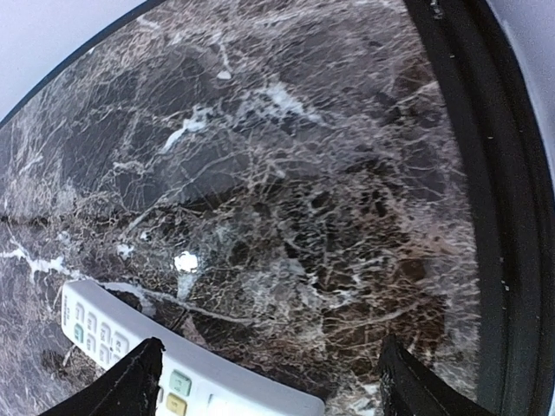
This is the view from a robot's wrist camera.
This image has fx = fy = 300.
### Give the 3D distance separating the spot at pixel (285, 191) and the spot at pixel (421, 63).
7.6 cm

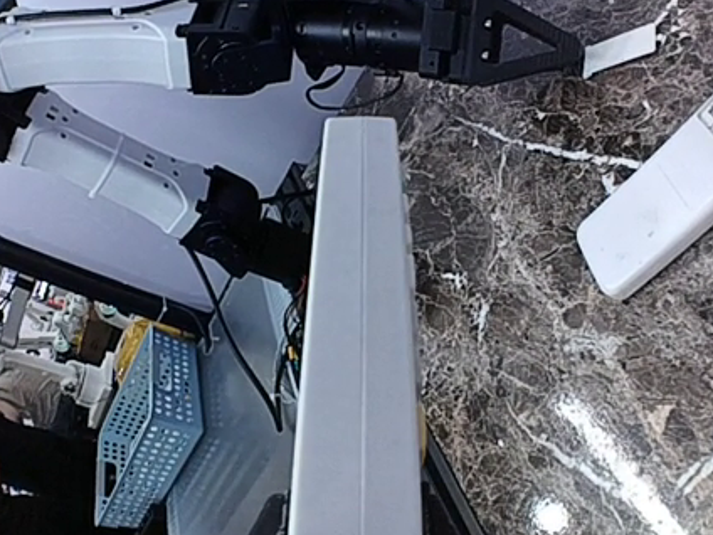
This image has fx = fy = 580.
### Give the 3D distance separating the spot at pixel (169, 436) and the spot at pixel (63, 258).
30.3 cm

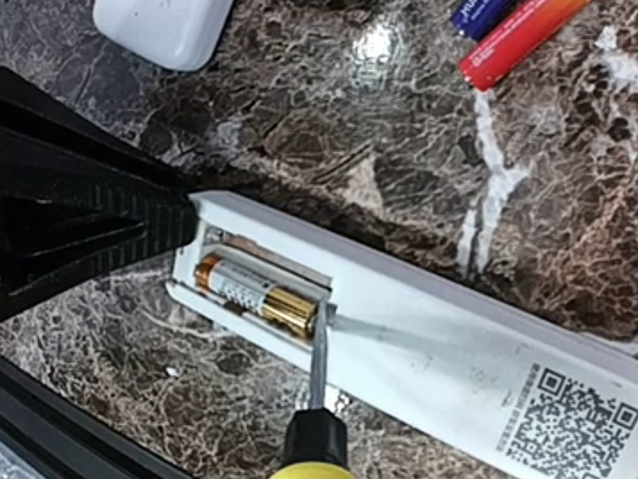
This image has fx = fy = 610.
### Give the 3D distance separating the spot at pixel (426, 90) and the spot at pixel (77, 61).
15.1 cm

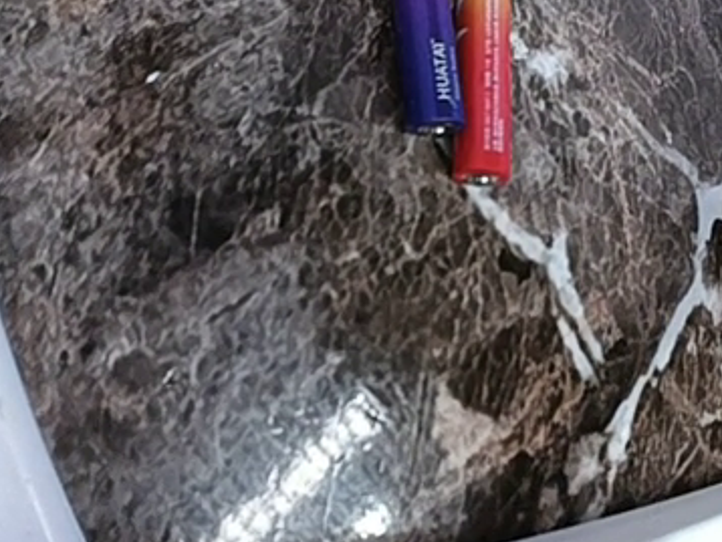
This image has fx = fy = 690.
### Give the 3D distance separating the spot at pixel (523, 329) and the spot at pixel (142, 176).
7.5 cm

